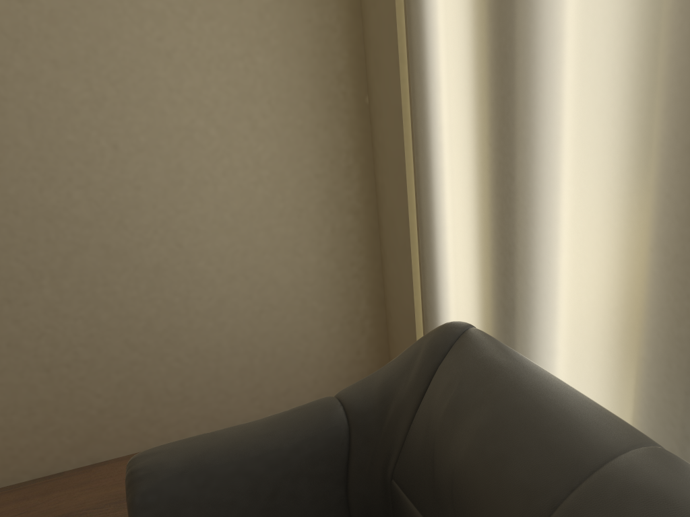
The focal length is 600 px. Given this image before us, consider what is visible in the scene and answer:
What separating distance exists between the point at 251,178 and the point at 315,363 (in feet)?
2.90

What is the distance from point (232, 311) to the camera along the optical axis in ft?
8.14

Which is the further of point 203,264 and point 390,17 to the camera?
point 203,264

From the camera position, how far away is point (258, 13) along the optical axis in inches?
85.9

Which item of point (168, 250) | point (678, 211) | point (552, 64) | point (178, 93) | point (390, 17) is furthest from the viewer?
point (168, 250)

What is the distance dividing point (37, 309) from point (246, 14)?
1.34m

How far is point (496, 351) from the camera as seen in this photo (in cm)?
127

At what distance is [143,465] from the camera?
141 cm

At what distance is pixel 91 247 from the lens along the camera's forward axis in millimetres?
2242

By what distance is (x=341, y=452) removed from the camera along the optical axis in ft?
4.82

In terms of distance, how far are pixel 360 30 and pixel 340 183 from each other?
60cm

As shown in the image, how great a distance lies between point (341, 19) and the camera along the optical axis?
2.28 metres

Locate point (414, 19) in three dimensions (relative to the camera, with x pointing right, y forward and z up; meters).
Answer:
(0.21, 1.82, 0.73)

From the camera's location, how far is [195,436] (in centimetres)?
153

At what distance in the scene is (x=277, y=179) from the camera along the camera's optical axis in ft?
7.81

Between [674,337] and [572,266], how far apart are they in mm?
286

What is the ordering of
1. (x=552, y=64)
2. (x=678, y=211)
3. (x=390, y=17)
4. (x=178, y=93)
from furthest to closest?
(x=178, y=93), (x=390, y=17), (x=552, y=64), (x=678, y=211)

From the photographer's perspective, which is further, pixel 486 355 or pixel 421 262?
pixel 421 262

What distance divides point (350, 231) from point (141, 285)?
0.87 m

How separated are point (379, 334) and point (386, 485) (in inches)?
52.4

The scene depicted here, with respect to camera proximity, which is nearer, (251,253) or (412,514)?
(412,514)

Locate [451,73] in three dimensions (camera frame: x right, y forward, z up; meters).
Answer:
(0.29, 1.66, 0.51)

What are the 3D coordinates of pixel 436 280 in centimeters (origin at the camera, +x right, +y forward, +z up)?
(31, 203, -7)
